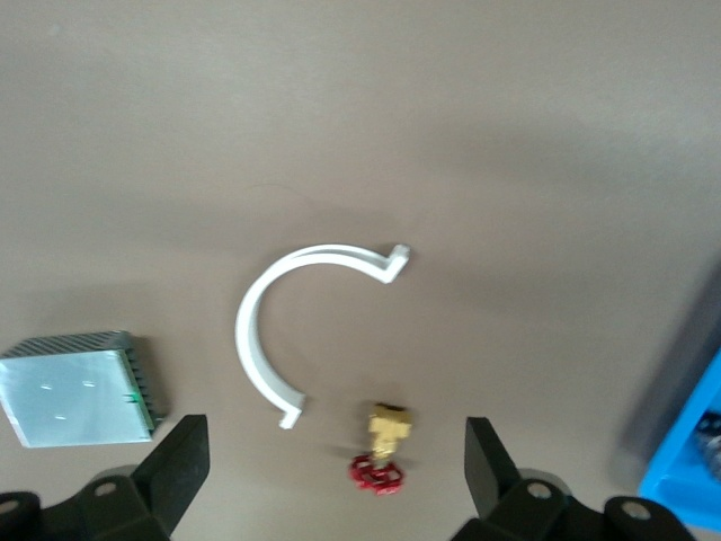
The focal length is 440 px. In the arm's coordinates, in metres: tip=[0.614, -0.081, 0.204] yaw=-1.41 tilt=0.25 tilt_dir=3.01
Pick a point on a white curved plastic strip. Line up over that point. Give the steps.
White curved plastic strip: pixel (381, 267)
Going straight down, the gripper lands at: (367, 277)
Offset right in the picture ≈ 0.011 m
Offset up in the picture ≈ 0.006 m
Picture right, in the arm's axes = (cos(yaw), sin(yaw)) = (cos(-1.41), sin(-1.41)) = (0.160, -0.987)
Picture up, in the arm's axes = (-sin(yaw), cos(yaw)) = (0.987, 0.160)
Move = offset right · picture right + offset up · picture up = 0.011 · (0.160, -0.987) + 0.006 · (0.987, 0.160) = (0.008, -0.010) m
Goal = tip + move = (0.614, -0.081) + (0.008, -0.010) = (0.622, -0.091) m
Distance to move = √(0.008² + (-0.010)²) = 0.013 m
Lined up before the move (within 0.02 m)? 0.013 < 0.02, so yes
